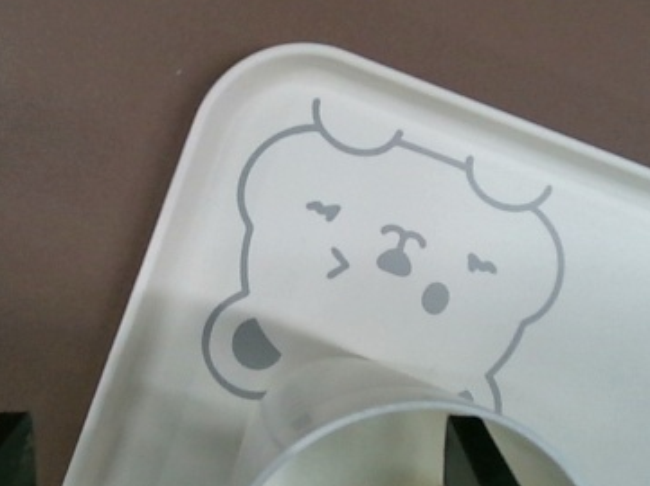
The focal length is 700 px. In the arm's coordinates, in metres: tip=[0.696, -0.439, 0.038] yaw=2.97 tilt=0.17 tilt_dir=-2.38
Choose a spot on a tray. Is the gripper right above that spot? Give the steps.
Tray: at (359, 209)
Spot straight below the gripper: (239, 453)
Error right in the picture: about 0.039 m
Error up in the picture: about 0.058 m
Picture right, in the arm's axes = (cos(yaw), sin(yaw)) = (cos(2.97), sin(2.97)) = (-0.985, 0.171)
Picture up, in the arm's axes = (-sin(yaw), cos(yaw)) = (-0.171, -0.985)
Move = error right * picture right + error up * picture up = 0.039 * (-0.985, 0.171) + 0.058 * (-0.171, -0.985) = (-0.048, -0.050) m
Goal = tip + move = (0.696, -0.439) + (-0.048, -0.050) = (0.648, -0.489) m
Distance to move = sqrt((-0.048)^2 + (-0.050)^2) = 0.069 m
Lined up (within 0.02 m)? 0.069 >= 0.02, so no
